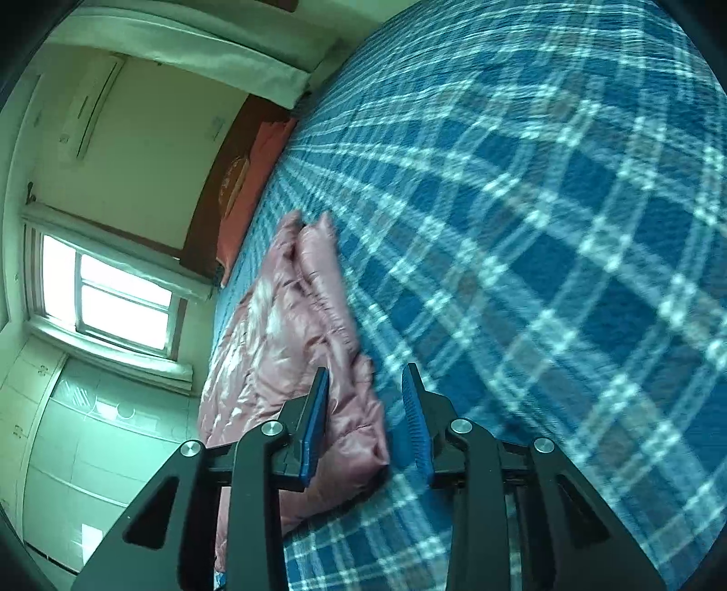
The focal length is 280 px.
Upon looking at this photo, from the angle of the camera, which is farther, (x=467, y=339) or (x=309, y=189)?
(x=309, y=189)

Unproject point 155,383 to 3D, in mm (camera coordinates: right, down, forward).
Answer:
(-2330, 835, 2324)

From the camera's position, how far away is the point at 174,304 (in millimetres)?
2157

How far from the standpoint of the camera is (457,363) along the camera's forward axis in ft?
0.366

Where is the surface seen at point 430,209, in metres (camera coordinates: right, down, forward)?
(0.036, -0.057, 0.154)

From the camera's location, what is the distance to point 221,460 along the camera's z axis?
0.065 meters

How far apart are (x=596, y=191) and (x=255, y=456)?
0.467ft

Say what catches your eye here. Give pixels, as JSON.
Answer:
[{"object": "window", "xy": [114, 300]}, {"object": "jacket", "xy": [291, 328]}]

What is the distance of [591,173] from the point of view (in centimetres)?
7.4

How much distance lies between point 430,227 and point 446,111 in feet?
0.335

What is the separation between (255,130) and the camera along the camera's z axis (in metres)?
1.507

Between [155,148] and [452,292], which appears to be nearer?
[452,292]

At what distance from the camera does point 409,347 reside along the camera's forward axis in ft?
0.455

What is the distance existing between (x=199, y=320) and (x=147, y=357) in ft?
2.777

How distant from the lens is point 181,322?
7.223 ft

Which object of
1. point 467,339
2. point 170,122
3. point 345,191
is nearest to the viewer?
point 467,339

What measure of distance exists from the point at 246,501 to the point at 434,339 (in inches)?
4.01

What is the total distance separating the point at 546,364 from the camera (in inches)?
3.12
